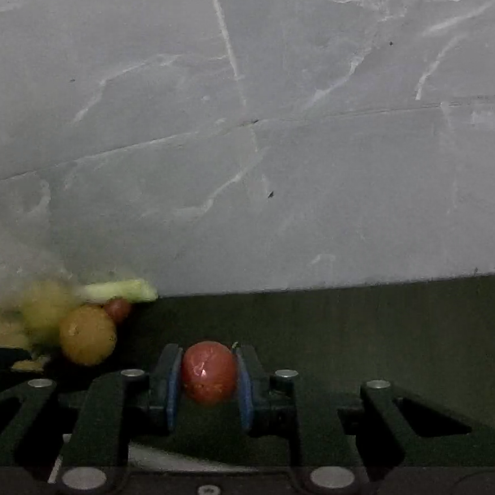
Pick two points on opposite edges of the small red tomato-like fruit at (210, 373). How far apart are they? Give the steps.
True size ~ 2.1 cm
Edges: (210, 340), (210, 405)
Size in pixels = 405 - 340 = 65 px
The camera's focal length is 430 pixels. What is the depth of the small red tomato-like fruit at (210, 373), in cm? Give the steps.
Depth = focal length * true size / size in pixels = 430 * 2.1 / 65 = 13.9 cm
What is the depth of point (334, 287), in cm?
33.1
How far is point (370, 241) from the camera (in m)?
0.31
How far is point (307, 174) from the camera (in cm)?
28.6
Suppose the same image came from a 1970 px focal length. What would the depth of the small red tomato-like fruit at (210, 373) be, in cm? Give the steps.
Depth = focal length * true size / size in pixels = 1970 * 2.1 / 65 = 63.6 cm
